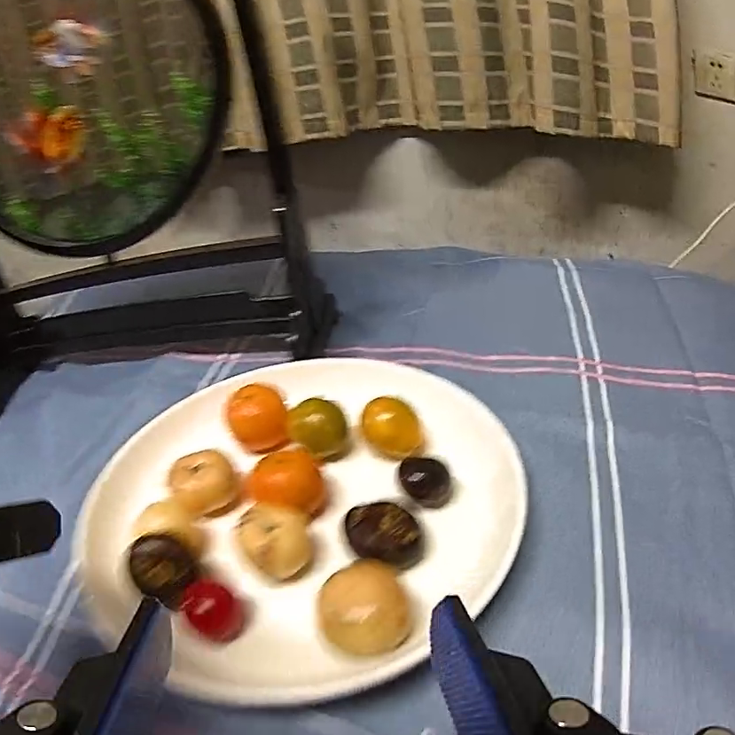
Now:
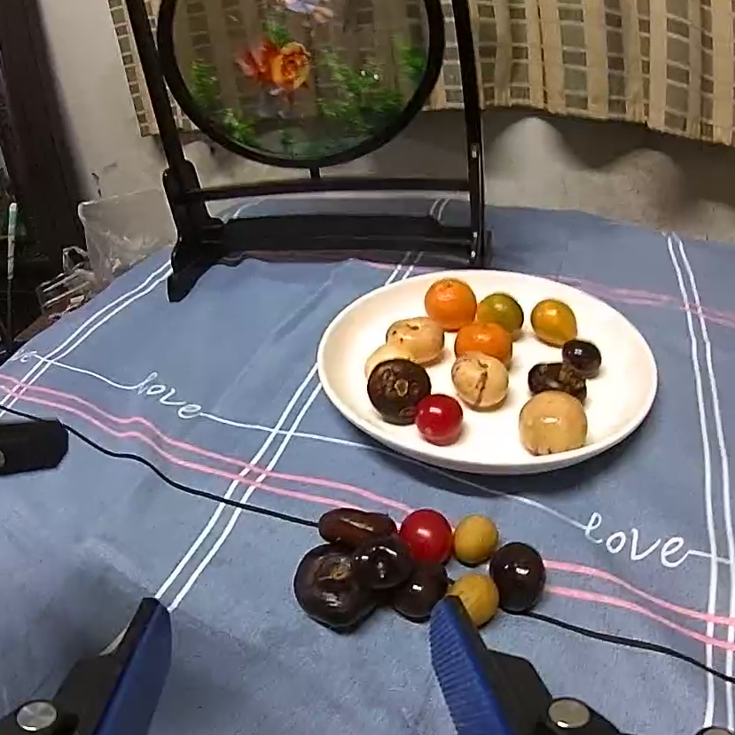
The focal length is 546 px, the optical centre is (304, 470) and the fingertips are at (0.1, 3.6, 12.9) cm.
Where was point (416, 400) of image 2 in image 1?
[183, 585]
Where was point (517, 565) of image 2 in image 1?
out of view
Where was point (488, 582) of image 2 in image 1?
out of view
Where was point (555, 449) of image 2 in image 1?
[362, 652]
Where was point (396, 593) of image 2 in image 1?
out of view
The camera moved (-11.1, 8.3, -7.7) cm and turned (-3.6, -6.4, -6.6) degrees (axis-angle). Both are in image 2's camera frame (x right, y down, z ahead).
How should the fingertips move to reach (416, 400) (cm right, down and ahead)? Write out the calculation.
Same point in image 1: (183, 585)
Lens distortion: small
Without the rotation = (183, 585) rotated by (3.6, 6.4, 6.6) degrees = (236, 537)
Shift in x = 236 − 416 = -180 px
Pixels from centre = 236 − 304 = -68 px
Depth = (focal length × move right − pixels from centre × move ahead) / shift = (546 × (-11.1) − (-68) × (-7.7)) / (-180) = (-6060.6 − 523.6) / (-180) = -6584.2 / (-180) = 36.6 cm
Right of the camera = (x − centre x) × depth / focal length = (416 − 304) × 36.6 / 546 = 7.5 cm
Down from the camera = (y − centre y) × depth / focal length = (400 − 470) × 36.6 / 546 = -4.7 cm
Offset = (right, down, depth) − fingertips = (7.5, -4.7, 36.6) − (0.1, 3.6, 12.9) = (7.4, -8.3, 23.7) cm
Between the fingers? no
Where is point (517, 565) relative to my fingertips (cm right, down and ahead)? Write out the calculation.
Same point in image 1: out of view, so can't triangulate
Depth ≈ 25.7 cm
Right of the camera ≈ 10.7 cm
Down from the camera ≈ 4.8 cm
Offset = (right, down, depth) − fingertips = (10.7, 4.8, 25.7) − (0.1, 3.6, 12.9) = (10.6, 1.2, 12.8) cm
Between the fingers? no
